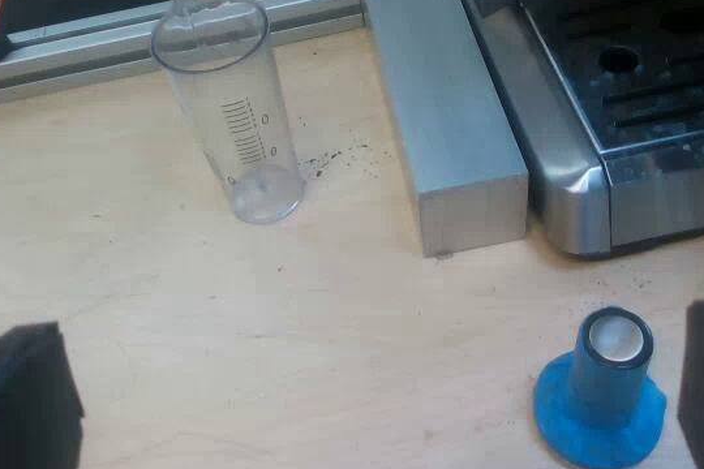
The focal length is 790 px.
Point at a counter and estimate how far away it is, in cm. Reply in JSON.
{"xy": [183, 300], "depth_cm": 39.2}
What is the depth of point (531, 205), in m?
0.39
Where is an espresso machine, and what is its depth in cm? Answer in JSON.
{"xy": [652, 104], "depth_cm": 35.7}
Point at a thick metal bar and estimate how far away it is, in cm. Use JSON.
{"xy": [437, 78], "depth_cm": 39.5}
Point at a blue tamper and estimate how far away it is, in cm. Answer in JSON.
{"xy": [602, 397], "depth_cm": 28.7}
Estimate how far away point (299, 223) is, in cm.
41.4
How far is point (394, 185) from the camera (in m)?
0.42
